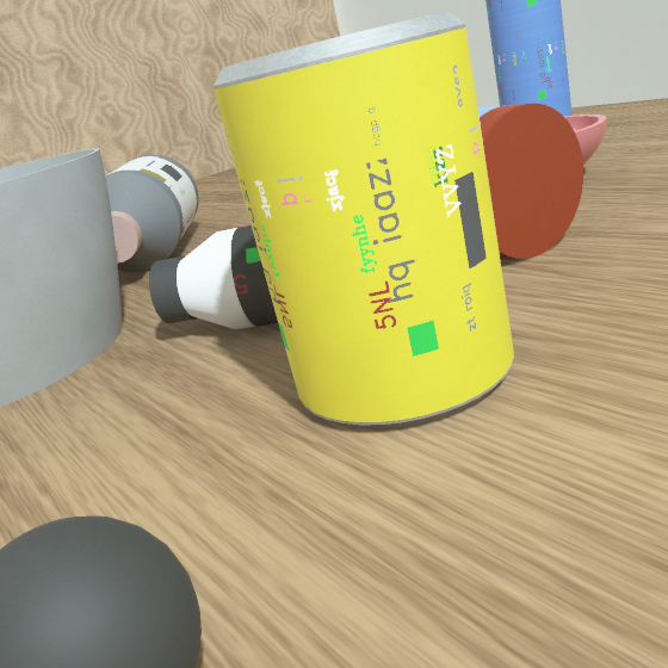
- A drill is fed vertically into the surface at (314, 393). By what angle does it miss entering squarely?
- 90 degrees
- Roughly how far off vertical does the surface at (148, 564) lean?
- 40 degrees
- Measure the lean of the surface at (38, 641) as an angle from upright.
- 40 degrees
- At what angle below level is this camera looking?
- 21 degrees
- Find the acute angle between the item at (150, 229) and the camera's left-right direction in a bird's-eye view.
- 86 degrees
